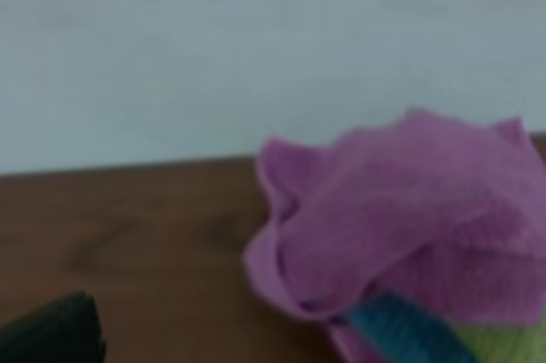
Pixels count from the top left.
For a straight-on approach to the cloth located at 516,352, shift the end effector 89 mm right and 141 mm down.
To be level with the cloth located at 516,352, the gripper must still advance 136 mm.
